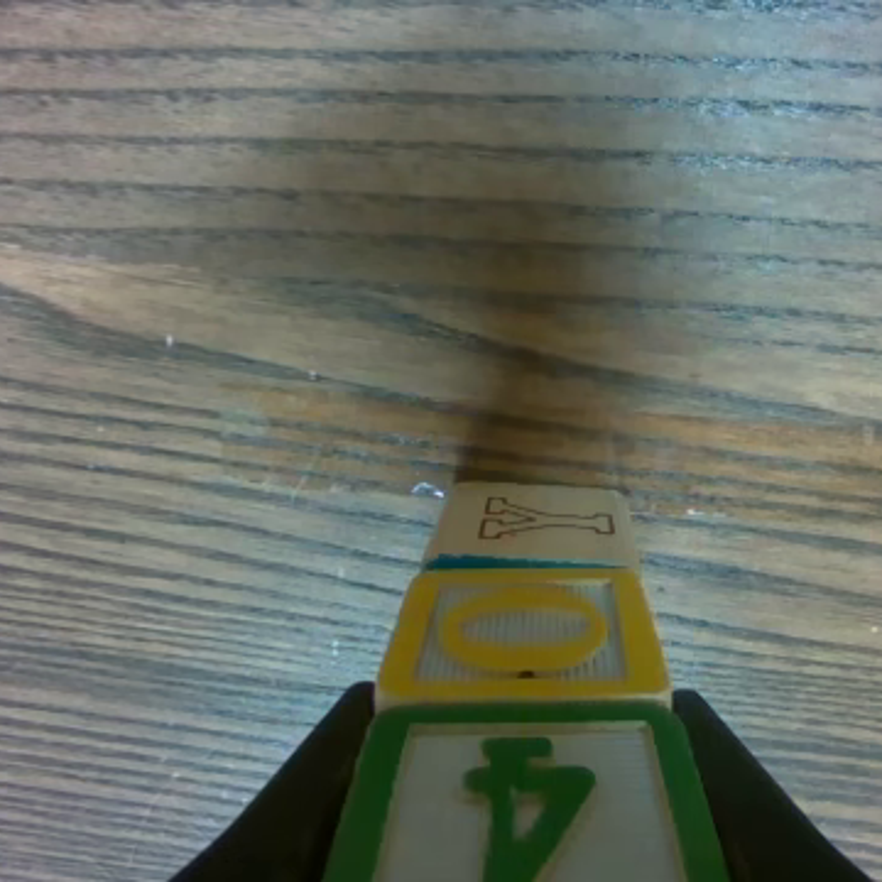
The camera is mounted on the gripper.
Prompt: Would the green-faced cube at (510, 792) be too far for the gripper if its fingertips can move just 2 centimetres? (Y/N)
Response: Y.

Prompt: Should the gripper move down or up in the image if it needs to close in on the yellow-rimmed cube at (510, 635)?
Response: up

